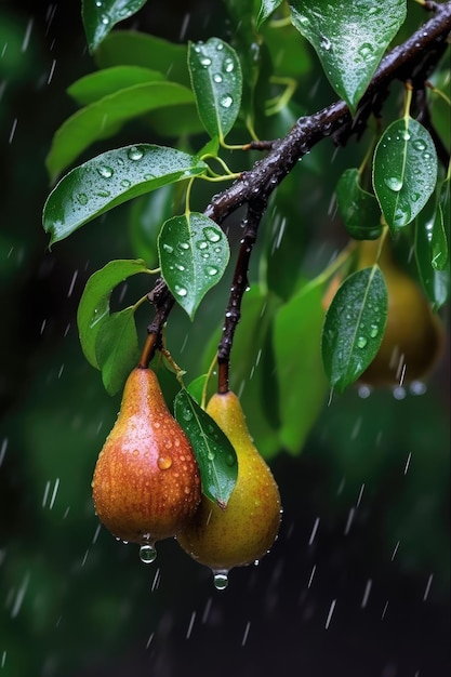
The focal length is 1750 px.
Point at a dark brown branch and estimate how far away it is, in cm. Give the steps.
Position in the image: (239, 287)
Edge pixels: (217, 388), (259, 198)
Size in the image = √((259 − 217)² + (388 − 198)²) = 195 px
Actual size ≈ 9.4 cm
Distance = focal length × actual size ÷ size in the image = 1750 × 9.4 ÷ 195 = 84.4 cm
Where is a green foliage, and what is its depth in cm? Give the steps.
Position in the image: (208, 449)
Edge pixels: (183, 389), (226, 506)
Size in the image = √((226 − 183)² + (506 − 389)²) = 125 px
Actual size ≈ 5.9 cm
Distance = focal length × actual size ÷ size in the image = 1750 × 5.9 ÷ 125 = 82.6 cm
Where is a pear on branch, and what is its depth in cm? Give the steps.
Position in the image: (242, 505)
Edge pixels: (223, 587), (238, 399)
Size in the image = √((238 − 223)² + (587 − 399)²) = 189 px
Actual size ≈ 9.2 cm
Distance = focal length × actual size ÷ size in the image = 1750 × 9.2 ÷ 189 = 85.2 cm
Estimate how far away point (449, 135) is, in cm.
109.5
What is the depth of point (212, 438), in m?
0.827
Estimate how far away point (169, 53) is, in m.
1.165
